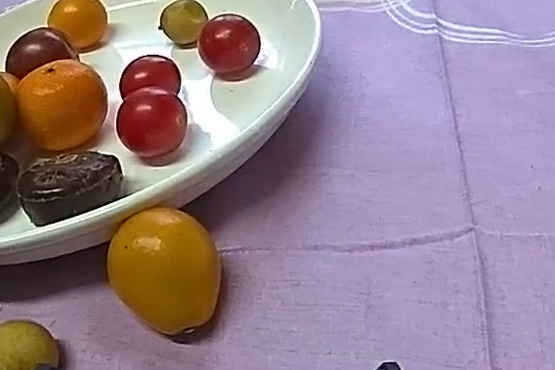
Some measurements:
Query: Image question: is the small yellow fruit at <165, 264> up or down from the glossy red cherry tomato at <154, 69>?
[A] up [B] down
Result: [B]
Query: Is the small yellow fruit at <165, 264> narrow enough for the robot's fingers, which open to 2cm?
[A] No [B] Yes
Result: [A]
Query: Is the small yellow fruit at <165, 264> at a larger or smaller distance from the camera than the glossy red cherry tomato at <154, 69>? Select farther or closer.
[A] closer [B] farther
Result: [A]
Query: To place the glossy red cherry tomato at <154, 69> at the horizontal centre of the image, should we move it left or right?
[A] right [B] left
Result: [A]
Query: Assuming the camera doesn't move, which way should the small yellow fruit at <165, 264> be pushed sideways so it sits in the horizontal centre of the image?
[A] right [B] left
Result: [A]
